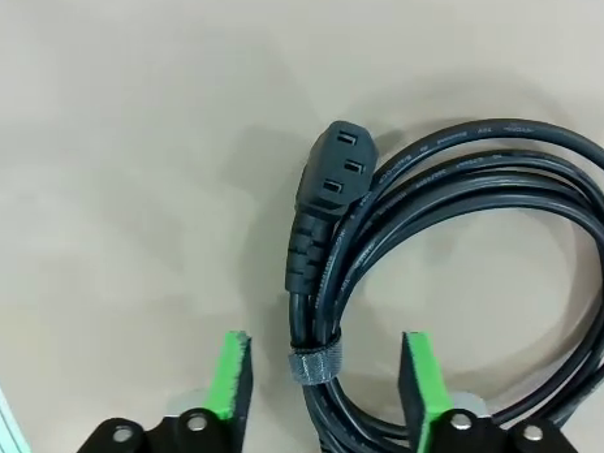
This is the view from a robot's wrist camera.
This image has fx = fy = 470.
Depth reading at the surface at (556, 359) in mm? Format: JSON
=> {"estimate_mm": 192}
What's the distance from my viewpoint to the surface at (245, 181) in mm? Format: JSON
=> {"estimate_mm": 168}
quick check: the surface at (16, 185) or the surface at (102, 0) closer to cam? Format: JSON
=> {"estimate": "surface at (102, 0)"}
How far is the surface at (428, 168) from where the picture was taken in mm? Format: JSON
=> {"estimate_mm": 159}
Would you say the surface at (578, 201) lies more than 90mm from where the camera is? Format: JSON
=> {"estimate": true}
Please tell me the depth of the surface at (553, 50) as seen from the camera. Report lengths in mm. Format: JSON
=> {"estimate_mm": 148}
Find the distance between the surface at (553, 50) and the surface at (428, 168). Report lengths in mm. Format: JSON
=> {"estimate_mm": 68}
